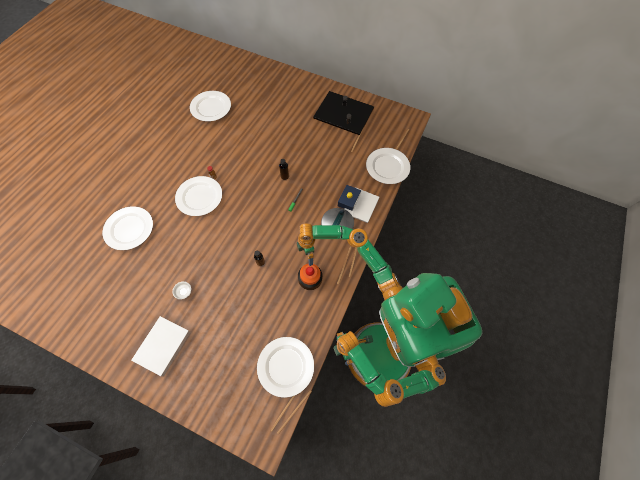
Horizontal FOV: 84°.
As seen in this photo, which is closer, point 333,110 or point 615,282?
point 333,110

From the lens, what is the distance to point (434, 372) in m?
1.22

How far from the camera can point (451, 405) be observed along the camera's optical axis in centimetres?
225.6

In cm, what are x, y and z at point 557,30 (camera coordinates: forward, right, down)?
(206.3, 138.7, -122.4)

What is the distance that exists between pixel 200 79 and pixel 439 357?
222.9cm

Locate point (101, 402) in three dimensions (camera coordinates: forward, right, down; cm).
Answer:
(223.1, -138.0, 102.6)

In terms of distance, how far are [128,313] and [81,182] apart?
2.846ft

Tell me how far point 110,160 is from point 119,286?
2.643ft

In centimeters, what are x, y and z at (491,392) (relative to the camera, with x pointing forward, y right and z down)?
(229.2, 111.3, 99.0)

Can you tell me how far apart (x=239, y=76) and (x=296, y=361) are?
6.184ft

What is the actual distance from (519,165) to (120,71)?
314.4 cm

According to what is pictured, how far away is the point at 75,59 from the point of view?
243.3 cm

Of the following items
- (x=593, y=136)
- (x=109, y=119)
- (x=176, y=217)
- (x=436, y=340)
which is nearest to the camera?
(x=436, y=340)

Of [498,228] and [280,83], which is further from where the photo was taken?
[498,228]

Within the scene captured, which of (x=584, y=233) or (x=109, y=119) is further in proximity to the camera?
(x=584, y=233)

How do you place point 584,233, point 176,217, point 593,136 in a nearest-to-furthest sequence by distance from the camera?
point 176,217 < point 593,136 < point 584,233

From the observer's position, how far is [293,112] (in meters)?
2.27

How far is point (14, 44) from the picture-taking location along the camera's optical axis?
8.155 feet

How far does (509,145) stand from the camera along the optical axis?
286.9 cm

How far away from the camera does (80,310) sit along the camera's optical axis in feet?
5.62

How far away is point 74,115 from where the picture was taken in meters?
2.22

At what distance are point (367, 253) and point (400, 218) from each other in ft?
5.04

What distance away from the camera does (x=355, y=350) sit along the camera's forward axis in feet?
3.71
